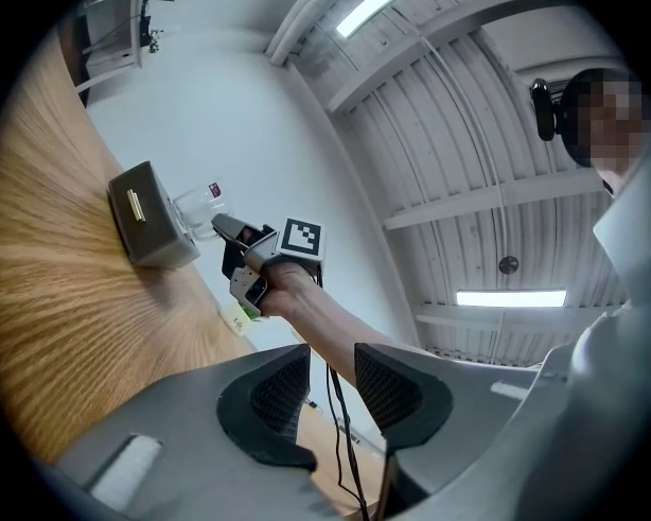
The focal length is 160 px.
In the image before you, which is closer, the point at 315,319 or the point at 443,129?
the point at 315,319

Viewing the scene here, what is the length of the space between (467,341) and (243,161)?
399.4 centimetres

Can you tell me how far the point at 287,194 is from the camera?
4.607ft

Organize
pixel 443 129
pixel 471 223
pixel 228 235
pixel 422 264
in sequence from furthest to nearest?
pixel 422 264, pixel 471 223, pixel 443 129, pixel 228 235

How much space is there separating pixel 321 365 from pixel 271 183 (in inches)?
69.37

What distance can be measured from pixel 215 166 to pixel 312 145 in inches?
41.05

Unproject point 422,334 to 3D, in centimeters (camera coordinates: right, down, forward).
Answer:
(170.9, 132.3, 243.6)

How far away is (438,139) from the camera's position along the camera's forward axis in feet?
4.030

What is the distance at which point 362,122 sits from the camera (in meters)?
1.668

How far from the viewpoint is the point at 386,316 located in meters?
2.014

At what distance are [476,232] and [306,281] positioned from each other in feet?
7.165

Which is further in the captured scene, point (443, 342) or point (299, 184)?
point (443, 342)

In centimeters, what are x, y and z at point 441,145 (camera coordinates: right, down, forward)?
(122.2, -121.0, 124.4)

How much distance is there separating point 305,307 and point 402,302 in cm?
242.4

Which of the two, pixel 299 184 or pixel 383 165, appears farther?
pixel 383 165

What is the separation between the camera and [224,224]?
0.219 metres

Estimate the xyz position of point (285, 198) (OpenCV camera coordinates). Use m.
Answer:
(-0.366, -0.564, 1.393)

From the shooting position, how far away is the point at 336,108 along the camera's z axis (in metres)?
1.546

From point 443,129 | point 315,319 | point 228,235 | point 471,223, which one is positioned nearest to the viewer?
point 315,319

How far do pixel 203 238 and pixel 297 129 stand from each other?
1.833 m

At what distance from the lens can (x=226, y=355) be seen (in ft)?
0.889

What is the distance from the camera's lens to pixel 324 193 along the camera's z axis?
1620mm

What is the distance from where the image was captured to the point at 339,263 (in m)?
1.671
